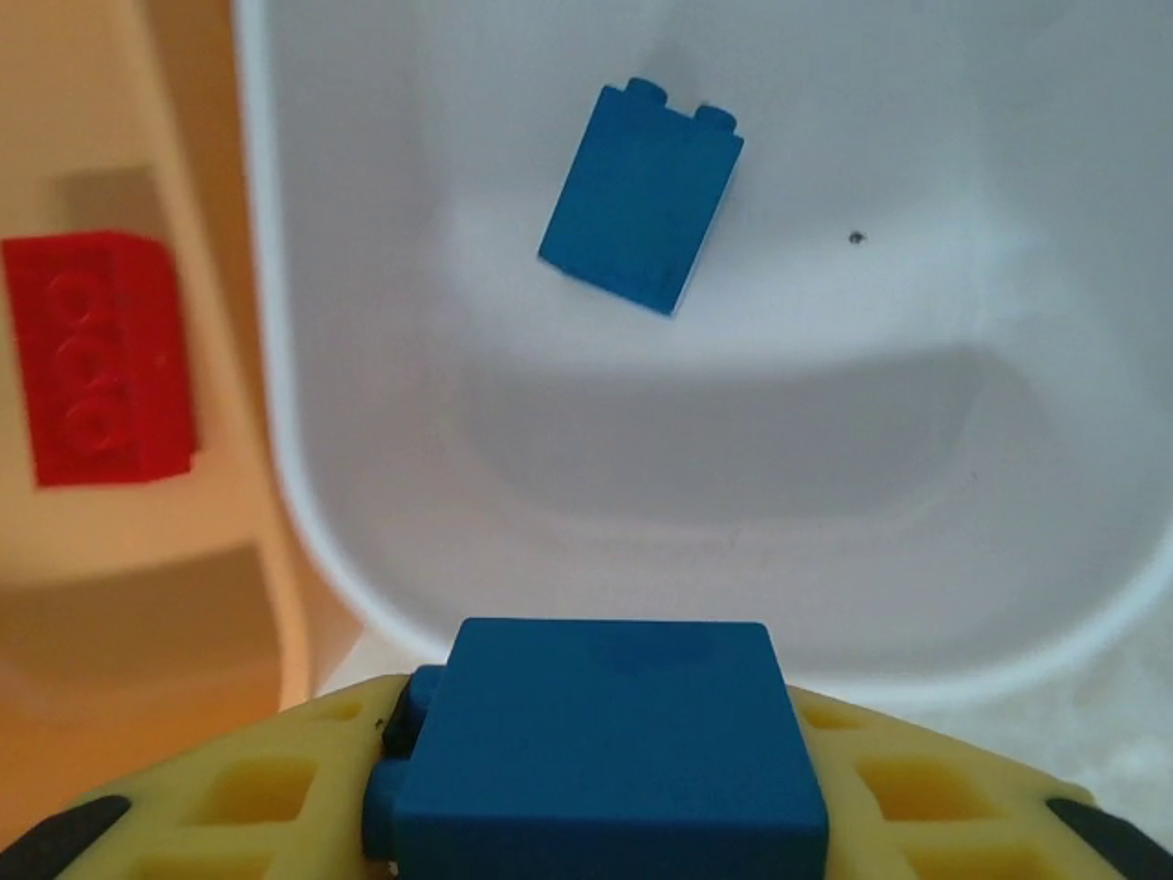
How wide should I open the fingers to get around the blue brick near (x=636, y=206)? approximately 1.3 inches
Give the depth of the white tub relative to the camera. approximately 7.1 inches
